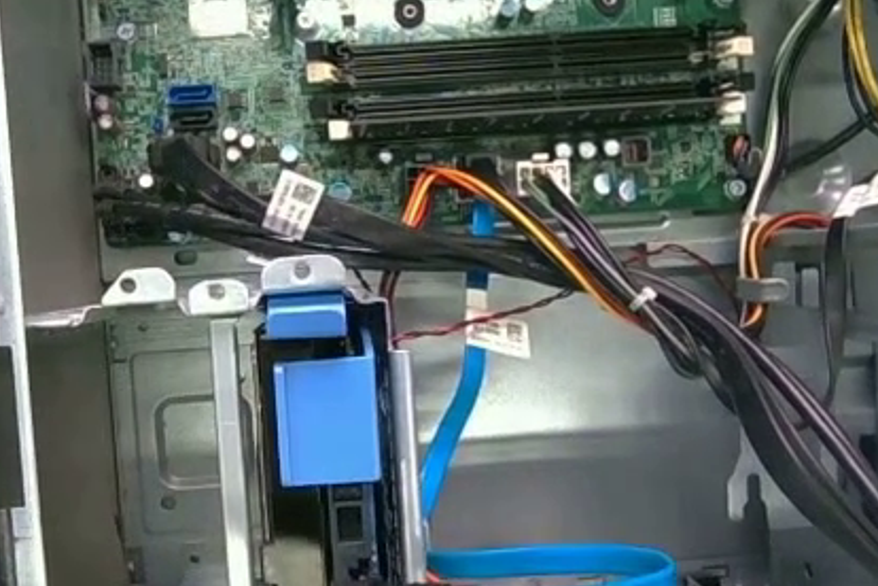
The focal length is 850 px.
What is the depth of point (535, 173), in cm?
29.3
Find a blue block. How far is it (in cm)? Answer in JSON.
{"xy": [325, 395], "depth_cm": 17.6}
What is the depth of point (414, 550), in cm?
18.7
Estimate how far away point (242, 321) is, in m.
0.182
